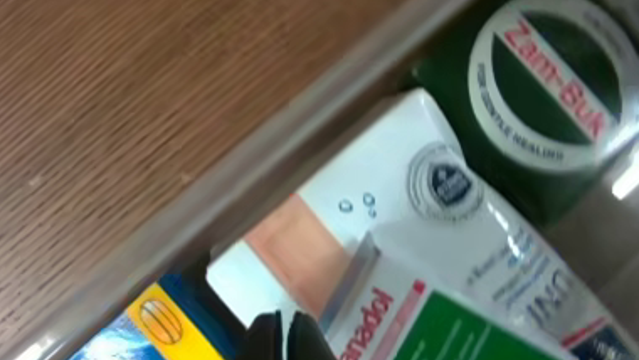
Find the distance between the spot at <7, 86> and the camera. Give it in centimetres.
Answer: 17.7 centimetres
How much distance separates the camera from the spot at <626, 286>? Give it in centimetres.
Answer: 20.4 centimetres
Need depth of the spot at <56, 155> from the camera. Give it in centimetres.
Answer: 17.9 centimetres
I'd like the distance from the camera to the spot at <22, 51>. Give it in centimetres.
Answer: 17.7 centimetres
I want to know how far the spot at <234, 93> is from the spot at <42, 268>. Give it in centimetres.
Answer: 8.7 centimetres
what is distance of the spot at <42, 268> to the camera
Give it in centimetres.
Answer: 17.9 centimetres
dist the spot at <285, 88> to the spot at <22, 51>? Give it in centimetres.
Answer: 9.0 centimetres
